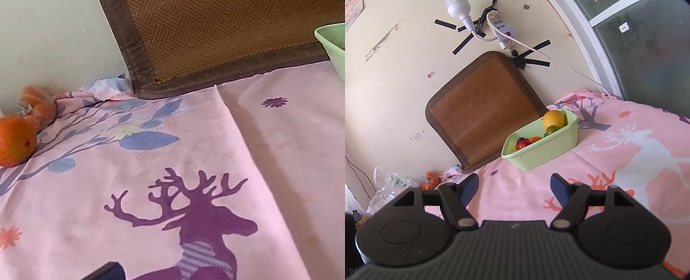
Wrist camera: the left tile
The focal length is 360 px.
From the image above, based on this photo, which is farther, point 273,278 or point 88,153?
point 88,153

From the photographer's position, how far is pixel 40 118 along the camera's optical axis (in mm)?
523

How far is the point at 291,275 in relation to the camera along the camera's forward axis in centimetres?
16.5

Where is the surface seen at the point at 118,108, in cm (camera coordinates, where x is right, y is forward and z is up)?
(-7.4, 48.5, 4.4)

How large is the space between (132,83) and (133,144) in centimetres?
20.3

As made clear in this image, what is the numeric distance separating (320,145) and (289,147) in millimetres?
25

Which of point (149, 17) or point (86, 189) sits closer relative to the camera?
point (86, 189)

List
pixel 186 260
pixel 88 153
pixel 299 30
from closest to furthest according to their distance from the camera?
pixel 186 260 → pixel 88 153 → pixel 299 30

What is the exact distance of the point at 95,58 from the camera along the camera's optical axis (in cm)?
54.8

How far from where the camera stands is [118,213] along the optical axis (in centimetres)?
26.3

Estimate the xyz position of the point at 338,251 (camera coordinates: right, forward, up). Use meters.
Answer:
(0.089, 0.171, -0.060)

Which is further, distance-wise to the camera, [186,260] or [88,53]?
[88,53]

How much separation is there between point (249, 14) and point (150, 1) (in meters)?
0.145

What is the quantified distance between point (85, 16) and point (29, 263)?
0.392 metres

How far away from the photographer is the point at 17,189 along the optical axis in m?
0.354

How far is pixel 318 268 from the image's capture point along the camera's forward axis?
0.166 metres

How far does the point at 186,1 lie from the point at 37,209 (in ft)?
1.146

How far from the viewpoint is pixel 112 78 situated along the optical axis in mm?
565

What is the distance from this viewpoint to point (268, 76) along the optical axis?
1.360ft

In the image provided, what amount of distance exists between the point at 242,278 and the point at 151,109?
28.9 centimetres

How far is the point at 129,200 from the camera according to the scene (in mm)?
274

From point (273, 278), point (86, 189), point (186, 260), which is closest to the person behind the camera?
point (273, 278)

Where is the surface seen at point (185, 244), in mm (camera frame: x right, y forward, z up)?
(7, 213, -64)
